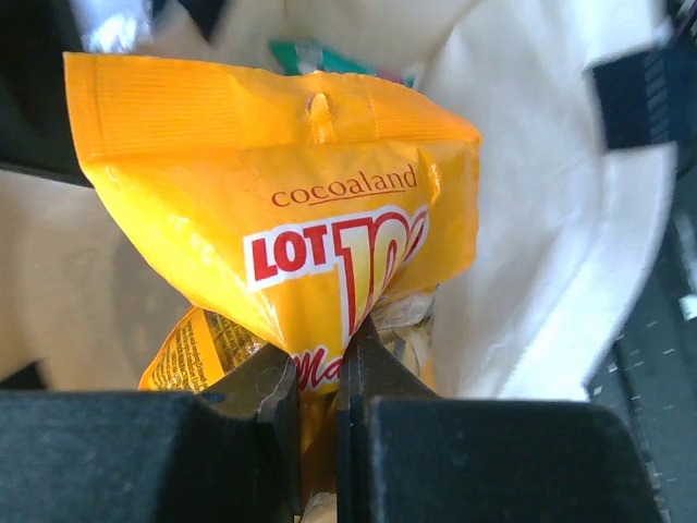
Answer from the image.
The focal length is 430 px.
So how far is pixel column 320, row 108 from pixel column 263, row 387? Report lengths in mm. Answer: 72
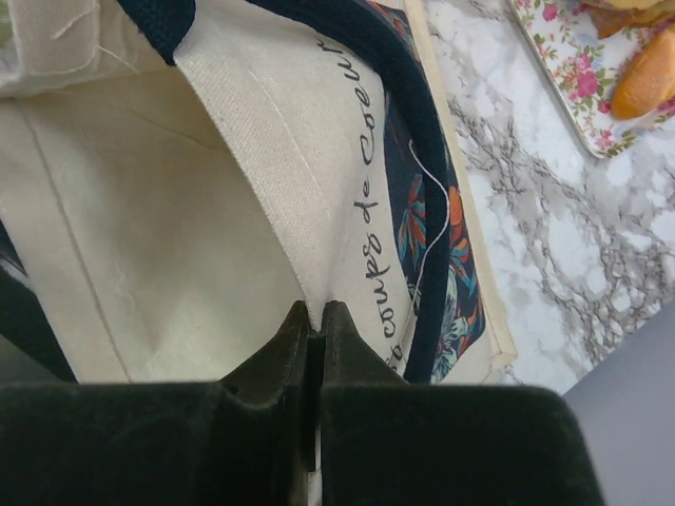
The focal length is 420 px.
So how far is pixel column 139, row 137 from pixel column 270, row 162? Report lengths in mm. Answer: 195
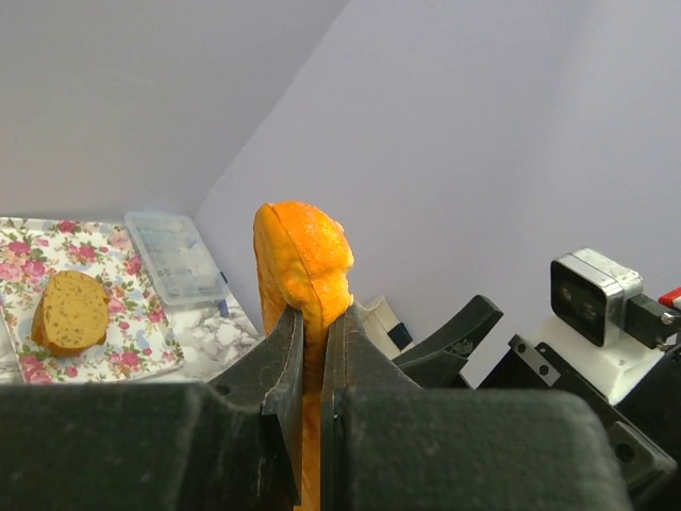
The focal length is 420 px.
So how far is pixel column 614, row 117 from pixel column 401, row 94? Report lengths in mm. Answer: 302
